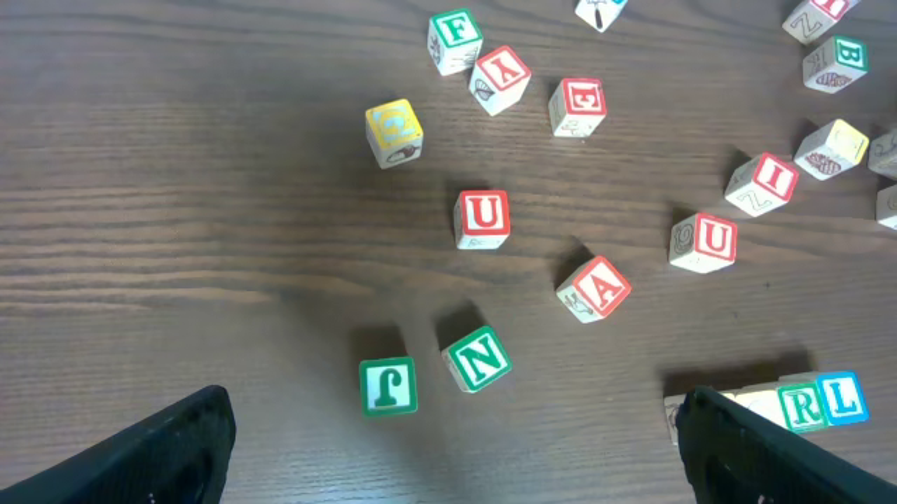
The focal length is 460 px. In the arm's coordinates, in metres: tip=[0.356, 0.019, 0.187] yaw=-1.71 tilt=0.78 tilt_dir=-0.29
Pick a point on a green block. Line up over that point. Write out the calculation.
Green block: pixel (387, 373)
Where the gripper would land: (404, 404)
Offset right in the image ≈ -0.010 m
Offset up in the image ≈ 0.017 m
Image right, in the arm's axes = (cos(yaw), sin(yaw)) = (cos(-1.71), sin(-1.71)) = (-0.139, -0.990)
Image up, in the arm's axes = (-sin(yaw), cos(yaw)) = (0.990, -0.139)
Move = offset right · image right + offset up · image up = -0.010 · (-0.139, -0.990) + 0.017 · (0.990, -0.139) = (0.018, 0.008) m
New position = tip + move = (0.356, 0.019) + (0.018, 0.008) = (0.374, 0.027) m
Length of the move = √(0.018² + 0.008²) = 0.01970 m
Lined up before moving (within 0.02 m)? 0.01970 < 0.02, so yes
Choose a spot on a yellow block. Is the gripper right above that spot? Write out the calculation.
Yellow block: pixel (394, 125)
Where the gripper would land: (404, 404)
Offset right in the image ≈ -0.014 m
Offset up in the image ≈ 0.173 m
Image right, in the arm's axes = (cos(yaw), sin(yaw)) = (cos(-1.71), sin(-1.71)) = (-0.139, -0.990)
Image up, in the arm's axes = (-sin(yaw), cos(yaw)) = (0.990, -0.139)
Move = offset right · image right + offset up · image up = -0.014 · (-0.139, -0.990) + 0.173 · (0.990, -0.139) = (0.173, -0.010) m
New position = tip + move = (0.356, 0.019) + (0.173, -0.010) = (0.529, 0.009) m
Length of the move = √(0.173² + (-0.010)²) = 0.173 m
Lined up (within 0.02 m)? 0.173 ≥ 0.02, so no
